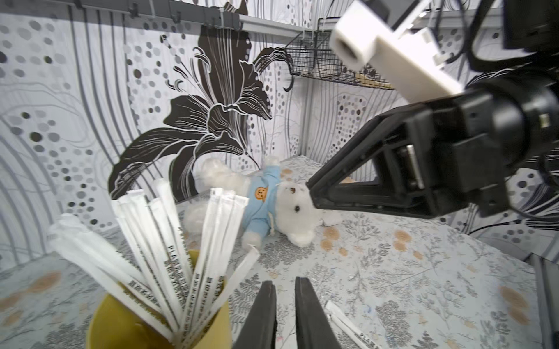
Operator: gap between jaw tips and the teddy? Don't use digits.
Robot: Thirteen inches
